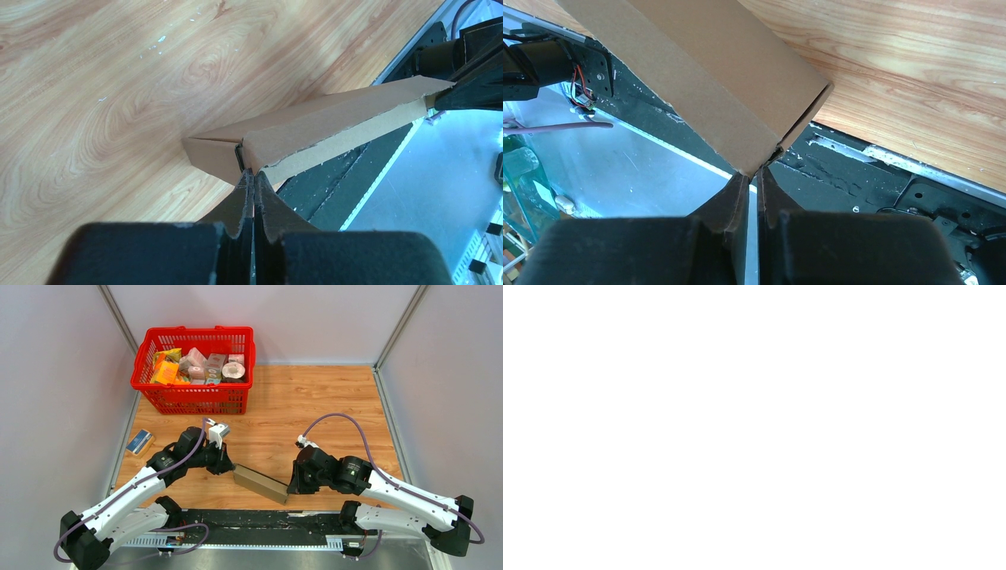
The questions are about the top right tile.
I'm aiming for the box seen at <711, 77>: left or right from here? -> Left.
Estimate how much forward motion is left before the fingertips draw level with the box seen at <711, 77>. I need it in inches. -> 1.3 inches.
